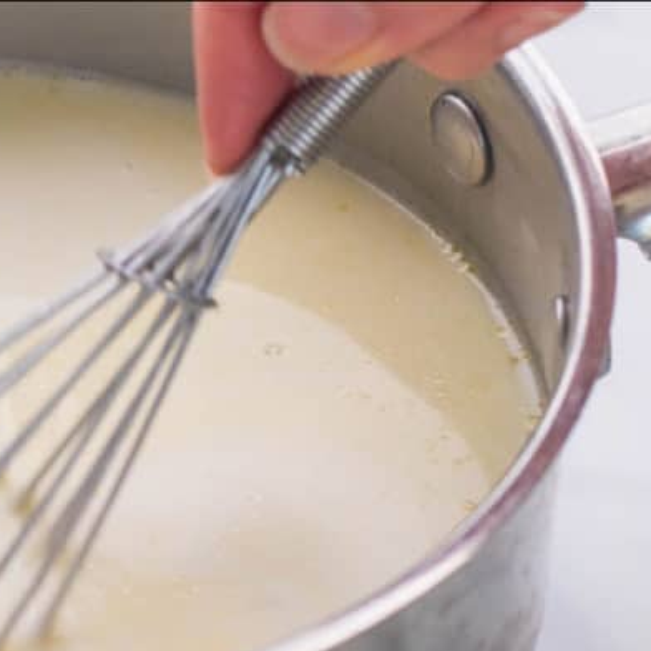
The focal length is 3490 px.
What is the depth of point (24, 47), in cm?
60.8
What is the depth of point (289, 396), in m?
0.55
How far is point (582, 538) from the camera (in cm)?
56.9
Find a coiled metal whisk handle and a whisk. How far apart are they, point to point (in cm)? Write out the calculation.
Coiled metal whisk handle: at (316, 117), depth ≈ 48.0 cm
Whisk: at (135, 402), depth ≈ 50.5 cm
Difference in the image plane ≈ 4.6 cm
Depth difference = 50.5 − 48.0 = 2.5 cm
Straight-line distance = √(difference in the image plane² + depth difference²) = √(4.6² + 2.5²) = 5.2 cm
